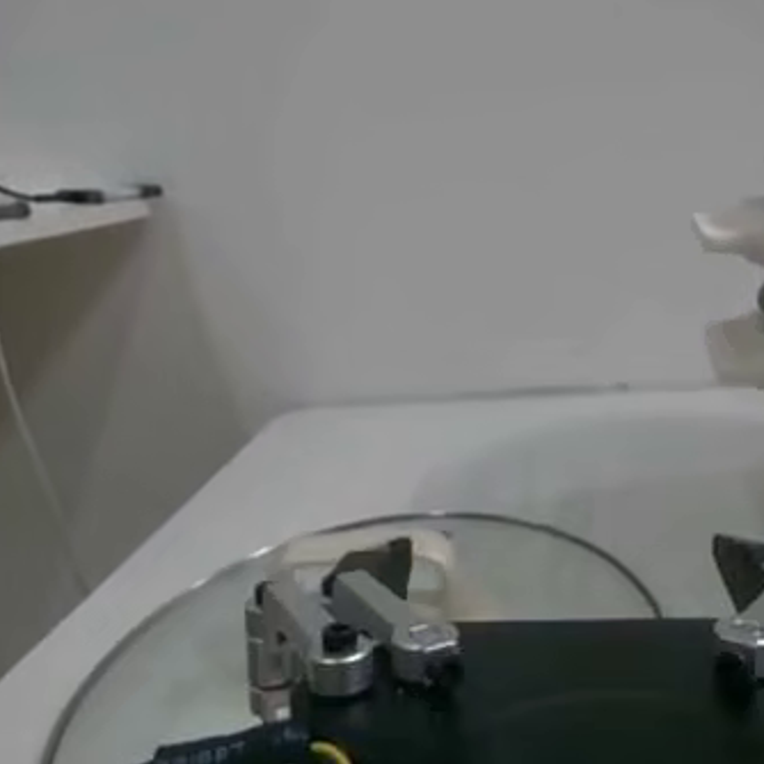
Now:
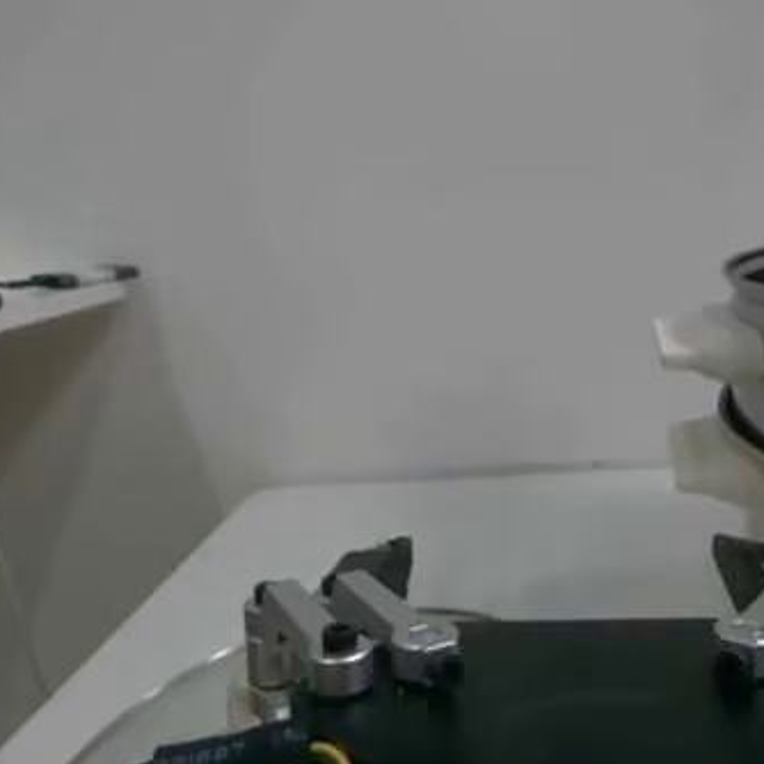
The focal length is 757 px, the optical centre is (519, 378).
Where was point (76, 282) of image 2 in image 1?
[102, 198]
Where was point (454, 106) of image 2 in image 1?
[482, 14]
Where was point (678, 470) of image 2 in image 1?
[716, 362]
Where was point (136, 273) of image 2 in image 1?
[160, 191]
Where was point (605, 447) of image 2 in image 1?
[632, 369]
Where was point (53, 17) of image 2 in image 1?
out of view
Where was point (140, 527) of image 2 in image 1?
[170, 447]
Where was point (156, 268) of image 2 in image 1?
[181, 187]
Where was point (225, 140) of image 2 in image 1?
[248, 52]
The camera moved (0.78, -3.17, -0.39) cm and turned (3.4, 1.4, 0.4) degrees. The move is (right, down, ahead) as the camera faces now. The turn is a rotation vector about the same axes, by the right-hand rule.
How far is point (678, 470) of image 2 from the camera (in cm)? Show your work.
Same point in image 1: (716, 362)
Lens distortion: small
With the camera's turn undone = (716, 362) rotated by (-3.4, -1.4, -0.4) degrees = (696, 406)
Parallax in y = 406 - 470 = -64 px
Pixels from centre = 406 - 378 = 28 px
Depth = (focal length · move down - pixels from centre · move ahead) / parallax = (757 · (-3.17) - 28 · (-0.39)) / (-64) = (-2399.69 - (-10.92)) / (-64) = -2388.77 / (-64) = 37.3 cm
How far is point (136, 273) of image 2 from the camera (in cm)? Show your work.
Same point in image 1: (160, 191)
Lens distortion: small
With the camera's turn undone = (160, 191) rotated by (-3.4, -1.4, -0.4) degrees = (141, 239)
Parallax in y = 239 - 273 = -34 px
Pixels from centre = 239 - 378 = -139 px
Depth = (focal length · move down - pixels from centre · move ahead) / parallax = (757 · (-3.17) - (-139) · (-0.39)) / (-34) = (-2399.69 - 54.21) / (-34) = -2453.9 / (-34) = 72.2 cm
